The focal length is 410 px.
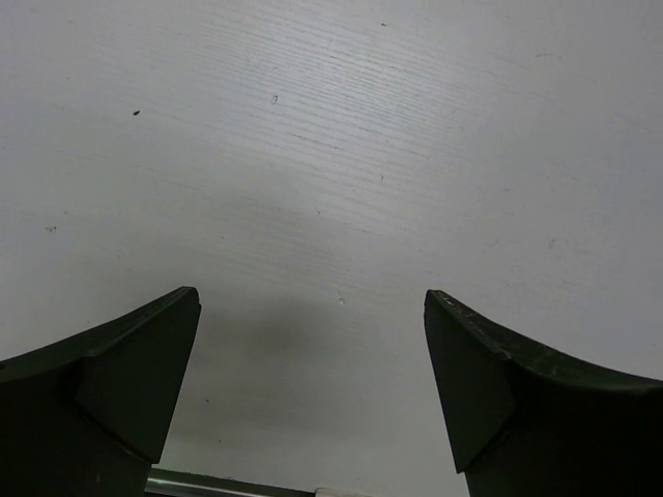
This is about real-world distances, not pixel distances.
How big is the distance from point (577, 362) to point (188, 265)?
202mm

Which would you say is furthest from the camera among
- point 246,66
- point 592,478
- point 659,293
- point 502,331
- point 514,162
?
point 659,293

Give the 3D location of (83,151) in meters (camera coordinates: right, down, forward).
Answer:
(-0.130, -0.055, 0.219)

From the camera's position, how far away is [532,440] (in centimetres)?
7.2

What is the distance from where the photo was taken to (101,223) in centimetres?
22.5

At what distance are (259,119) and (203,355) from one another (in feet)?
0.47

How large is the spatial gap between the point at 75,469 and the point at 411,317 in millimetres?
207

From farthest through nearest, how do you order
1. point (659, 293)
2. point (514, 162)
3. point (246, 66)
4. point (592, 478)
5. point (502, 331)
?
point (659, 293) → point (514, 162) → point (246, 66) → point (502, 331) → point (592, 478)

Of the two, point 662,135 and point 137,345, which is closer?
point 137,345

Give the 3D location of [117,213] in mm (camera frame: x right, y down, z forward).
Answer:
(-115, -22, 226)

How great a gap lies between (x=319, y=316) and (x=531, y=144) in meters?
0.17

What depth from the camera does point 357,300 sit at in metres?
0.25

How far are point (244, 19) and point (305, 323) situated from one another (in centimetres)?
17.5

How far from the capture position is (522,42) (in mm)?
239

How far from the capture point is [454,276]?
257 millimetres

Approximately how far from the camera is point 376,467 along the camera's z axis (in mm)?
272

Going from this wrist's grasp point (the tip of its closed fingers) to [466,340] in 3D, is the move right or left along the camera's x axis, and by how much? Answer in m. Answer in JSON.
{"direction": "right", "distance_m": 0.042}

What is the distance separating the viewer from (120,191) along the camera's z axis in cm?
22.4

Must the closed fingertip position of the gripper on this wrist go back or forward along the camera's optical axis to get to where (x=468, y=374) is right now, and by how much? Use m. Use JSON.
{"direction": "back", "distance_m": 0.046}

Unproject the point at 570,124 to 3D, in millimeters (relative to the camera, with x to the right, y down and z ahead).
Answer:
(154, -80, 251)

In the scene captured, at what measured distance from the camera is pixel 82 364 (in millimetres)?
80

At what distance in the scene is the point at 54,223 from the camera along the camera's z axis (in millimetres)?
222

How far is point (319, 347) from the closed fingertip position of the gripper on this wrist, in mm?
112

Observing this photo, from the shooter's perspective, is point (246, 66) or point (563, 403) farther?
point (246, 66)

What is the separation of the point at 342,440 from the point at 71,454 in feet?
0.71

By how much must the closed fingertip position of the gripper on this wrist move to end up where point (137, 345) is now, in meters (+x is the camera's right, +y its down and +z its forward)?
(-0.042, 0.007, -0.047)

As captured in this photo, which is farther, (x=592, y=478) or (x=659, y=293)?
(x=659, y=293)
